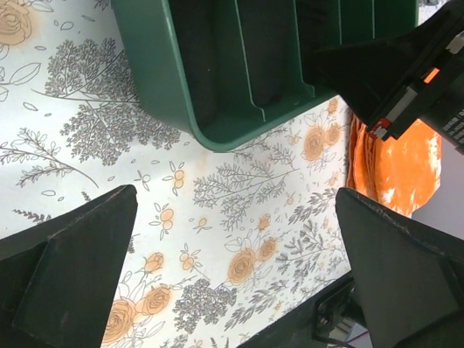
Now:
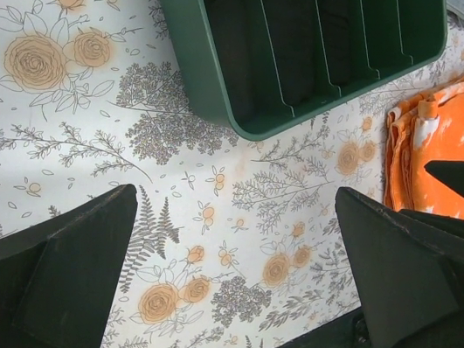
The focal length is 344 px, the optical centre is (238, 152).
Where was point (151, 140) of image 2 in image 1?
[94, 136]
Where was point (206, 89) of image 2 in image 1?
[163, 77]
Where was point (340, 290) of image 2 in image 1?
[304, 277]
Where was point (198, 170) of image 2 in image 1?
[154, 169]
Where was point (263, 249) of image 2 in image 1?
[228, 247]
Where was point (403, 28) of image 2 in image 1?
[374, 3]
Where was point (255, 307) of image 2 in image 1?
[220, 307]
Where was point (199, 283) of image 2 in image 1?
[159, 293]
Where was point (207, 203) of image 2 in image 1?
[165, 204]
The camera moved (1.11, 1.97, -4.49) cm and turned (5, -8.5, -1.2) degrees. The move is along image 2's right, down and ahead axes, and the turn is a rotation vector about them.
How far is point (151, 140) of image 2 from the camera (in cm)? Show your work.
In image 1: (94, 136)
Lens distortion: small
Without the rotation = (94, 136) rotated by (-5, 8.5, 1.2) degrees = (151, 164)
Shift in y = 164 − 140 = 24 px
Pixels from centre = 164 − 152 = 12 px
Depth = (focal length × move down − pixels from centre × move ahead) ÷ shift = (344 × 1.97 − 12 × (-4.49)) ÷ 24 = (677.68 − (-53.88)) ÷ 24 = 731.56 ÷ 24 = 30.5 cm
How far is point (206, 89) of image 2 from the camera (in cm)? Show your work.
In image 1: (163, 77)
Lens distortion: small
Without the rotation = (163, 77) rotated by (-5, 8.5, 1.2) degrees = (217, 108)
Shift in y = 108 − 89 = 19 px
Pixels from centre = 108 − 152 = -44 px
Depth = (focal length × move down − pixels from centre × move ahead) ÷ shift = (344 × 1.97 − (-44) × (-4.49)) ÷ 19 = (677.68 − 197.56) ÷ 19 = 480.12 ÷ 19 = 25.3 cm
